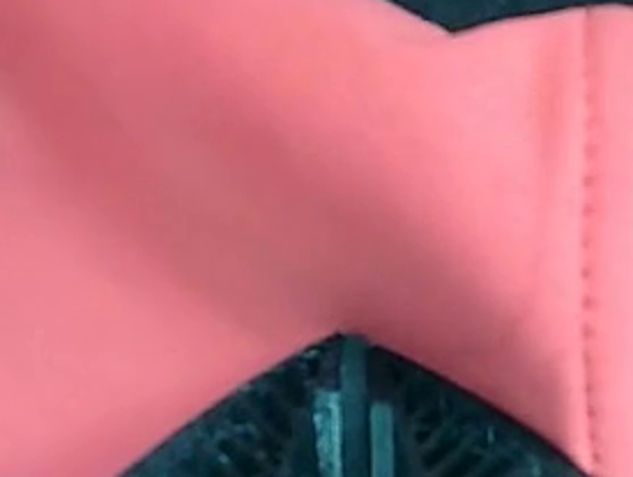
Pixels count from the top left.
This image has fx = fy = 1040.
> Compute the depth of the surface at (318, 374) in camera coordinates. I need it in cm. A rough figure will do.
The camera is 12 centimeters from the surface at (318, 374).
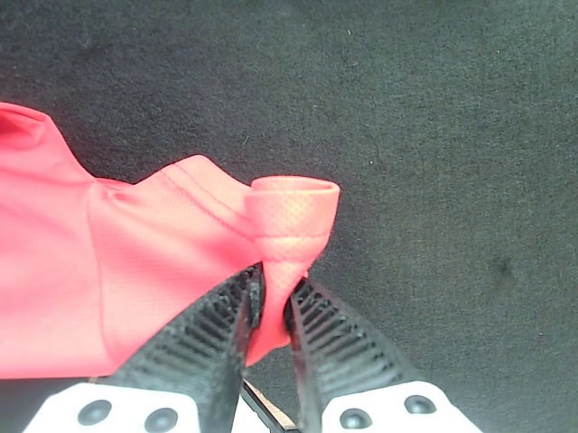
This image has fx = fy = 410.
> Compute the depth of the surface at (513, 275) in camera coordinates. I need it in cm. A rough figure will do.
The camera is 23 centimeters from the surface at (513, 275).
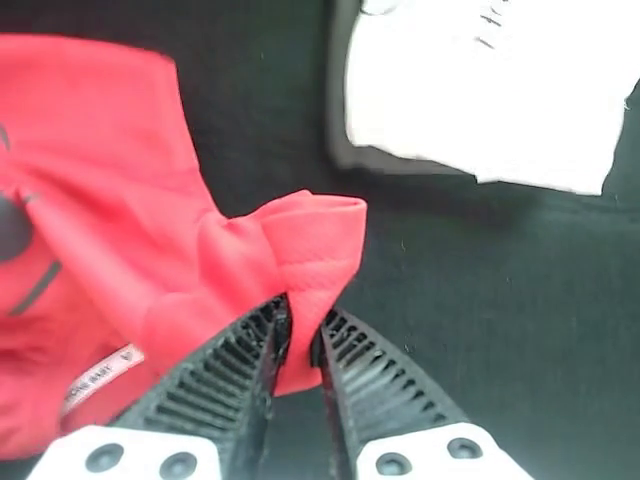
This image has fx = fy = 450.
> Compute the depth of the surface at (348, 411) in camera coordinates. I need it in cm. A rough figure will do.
The camera is 9 centimeters from the surface at (348, 411).
